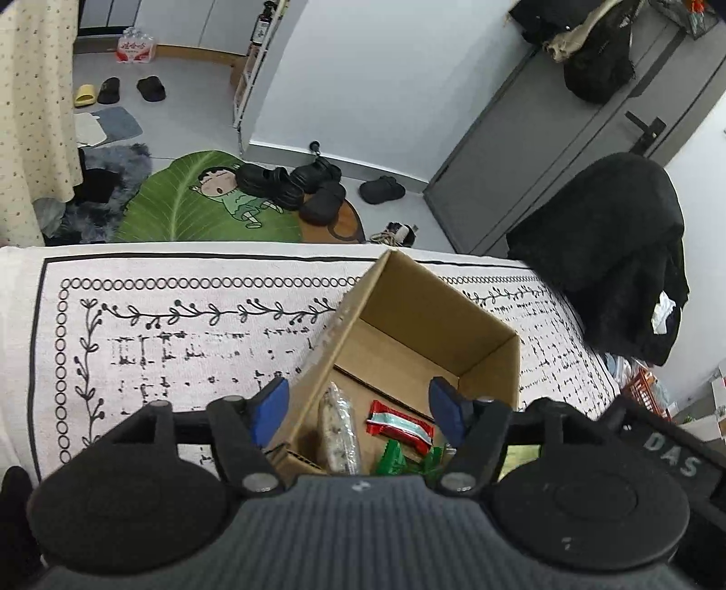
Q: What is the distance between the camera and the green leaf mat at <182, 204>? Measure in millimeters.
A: It's 889 mm away.
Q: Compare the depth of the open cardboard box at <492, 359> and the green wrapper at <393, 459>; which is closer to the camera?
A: I'd say the green wrapper.
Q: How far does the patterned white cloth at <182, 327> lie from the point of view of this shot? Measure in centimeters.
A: 25.8 cm.
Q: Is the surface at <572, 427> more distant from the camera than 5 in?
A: No.
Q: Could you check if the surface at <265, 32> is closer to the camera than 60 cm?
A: No.
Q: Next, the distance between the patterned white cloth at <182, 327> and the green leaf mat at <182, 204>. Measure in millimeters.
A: Just about 804 mm.
